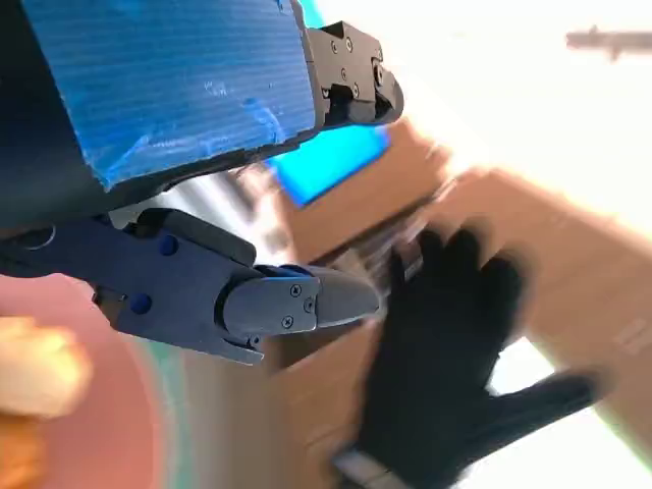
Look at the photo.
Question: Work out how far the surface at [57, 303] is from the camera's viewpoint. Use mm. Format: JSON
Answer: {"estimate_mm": 276}

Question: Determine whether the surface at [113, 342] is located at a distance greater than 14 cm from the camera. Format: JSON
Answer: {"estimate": true}

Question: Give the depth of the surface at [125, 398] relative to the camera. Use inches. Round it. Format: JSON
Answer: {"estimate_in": 12}

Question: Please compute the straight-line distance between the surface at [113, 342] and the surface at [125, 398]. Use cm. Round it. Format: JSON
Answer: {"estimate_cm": 4}

